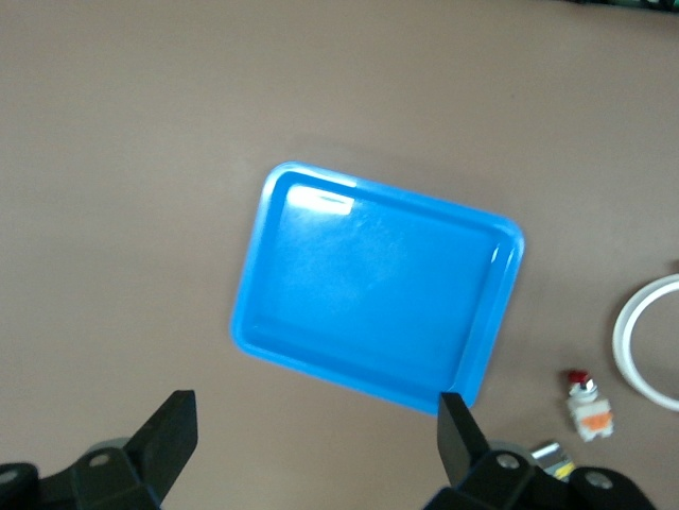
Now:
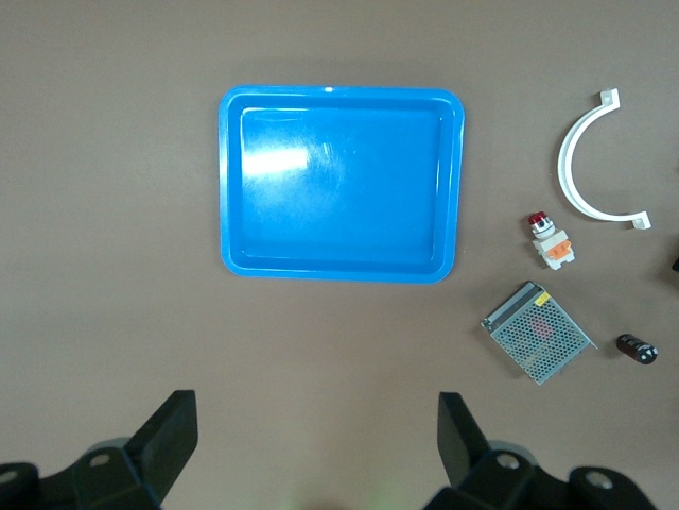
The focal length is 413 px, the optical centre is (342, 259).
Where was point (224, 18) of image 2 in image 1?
[297, 89]
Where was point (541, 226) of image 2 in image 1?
[582, 389]
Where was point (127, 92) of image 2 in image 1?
[182, 138]
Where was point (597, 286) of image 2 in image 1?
[633, 470]
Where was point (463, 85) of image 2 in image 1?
[529, 215]
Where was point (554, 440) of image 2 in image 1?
out of view
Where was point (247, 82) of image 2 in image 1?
[304, 157]
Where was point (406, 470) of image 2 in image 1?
out of view
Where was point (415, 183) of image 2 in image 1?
[453, 304]
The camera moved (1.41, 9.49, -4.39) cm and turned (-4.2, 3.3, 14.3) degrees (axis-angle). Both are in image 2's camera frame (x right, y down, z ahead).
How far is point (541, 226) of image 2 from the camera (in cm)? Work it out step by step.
Match in image 1: (582, 389)
Lens distortion: small
Without the rotation = (582, 389) rotated by (4.2, -3.3, -14.3) degrees = (568, 296)
Shift in y = 296 - 226 = 70 px
Pixels from centre = 296 - 259 = 37 px
Depth = (focal length * move down - pixels from centre * move ahead) / shift = (413 * 9.49 - 37 * (-4.39)) / 70 = (3919.37 - (-162.43)) / 70 = 4081.8 / 70 = 58.3 cm
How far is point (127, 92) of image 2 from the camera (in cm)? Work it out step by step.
Match in image 1: (182, 138)
Lens distortion: small
Without the rotation = (182, 138) rotated by (4.2, -3.3, -14.3) degrees = (120, 150)
Shift in y = 150 - 92 = 58 px
Pixels from centre = 150 - 259 = -109 px
Depth = (focal length * move down - pixels from centre * move ahead) / shift = (413 * 9.49 - (-109) * (-4.39)) / 58 = (3919.37 - 478.51) / 58 = 3440.86 / 58 = 59.3 cm
